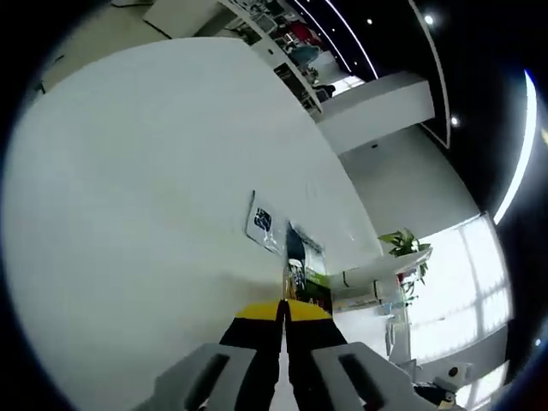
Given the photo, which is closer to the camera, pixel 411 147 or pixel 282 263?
pixel 282 263

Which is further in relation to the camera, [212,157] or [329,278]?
[329,278]

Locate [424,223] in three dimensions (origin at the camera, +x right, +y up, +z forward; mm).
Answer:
(2040, -82, 2010)

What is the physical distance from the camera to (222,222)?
161mm

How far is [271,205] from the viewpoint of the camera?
23.8 cm

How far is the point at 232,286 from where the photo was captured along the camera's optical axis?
0.14 meters

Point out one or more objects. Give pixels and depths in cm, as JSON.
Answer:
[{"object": "table", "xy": [128, 214], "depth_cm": 8.9}, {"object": "potted plant", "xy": [404, 244], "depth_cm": 90.9}, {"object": "green-labelled box", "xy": [315, 278], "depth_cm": 25.3}]

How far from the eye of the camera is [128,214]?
89 mm

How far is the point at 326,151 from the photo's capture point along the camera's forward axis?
744mm

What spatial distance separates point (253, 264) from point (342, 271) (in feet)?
0.91

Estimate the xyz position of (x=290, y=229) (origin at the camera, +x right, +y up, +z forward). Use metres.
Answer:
(0.012, -0.016, 0.253)

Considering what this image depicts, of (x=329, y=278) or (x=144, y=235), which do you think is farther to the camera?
(x=329, y=278)

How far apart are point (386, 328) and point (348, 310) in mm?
872

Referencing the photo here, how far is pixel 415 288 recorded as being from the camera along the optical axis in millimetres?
1760

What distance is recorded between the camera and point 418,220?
208.3 centimetres

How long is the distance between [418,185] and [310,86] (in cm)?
230.2

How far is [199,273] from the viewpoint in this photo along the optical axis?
0.12m

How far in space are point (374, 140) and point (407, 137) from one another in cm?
72.2
